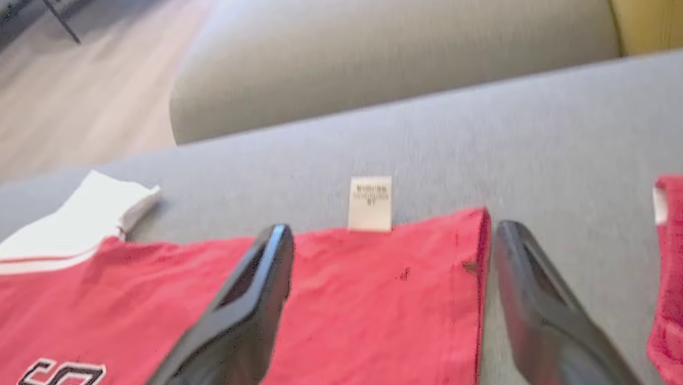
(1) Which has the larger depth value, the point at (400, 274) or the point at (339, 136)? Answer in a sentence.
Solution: From the camera's viewpoint, the farther of the point at (400, 274) and the point at (339, 136) is the point at (339, 136).
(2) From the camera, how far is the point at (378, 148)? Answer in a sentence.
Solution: Measured from the camera, the point at (378, 148) is 377 mm away.
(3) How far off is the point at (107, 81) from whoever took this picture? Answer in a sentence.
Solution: As far as I can tell, the point at (107, 81) is 1745 mm from the camera.
